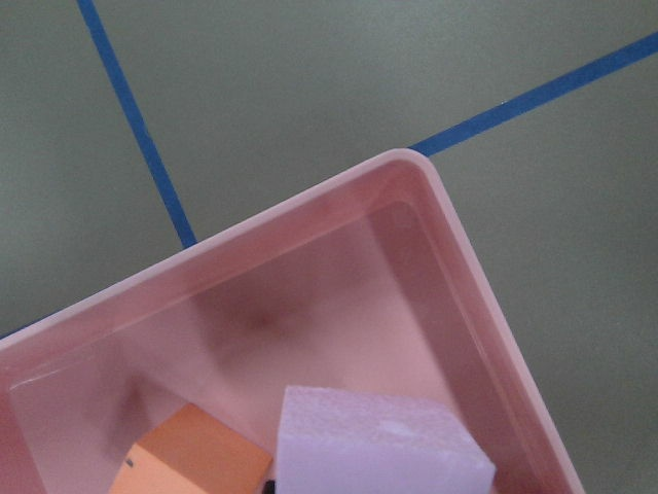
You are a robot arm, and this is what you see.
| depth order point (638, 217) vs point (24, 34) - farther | Point (24, 34) |
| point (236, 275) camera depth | 28.5 cm |
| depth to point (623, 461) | 25.5 cm |
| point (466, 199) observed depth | 26.7 cm |
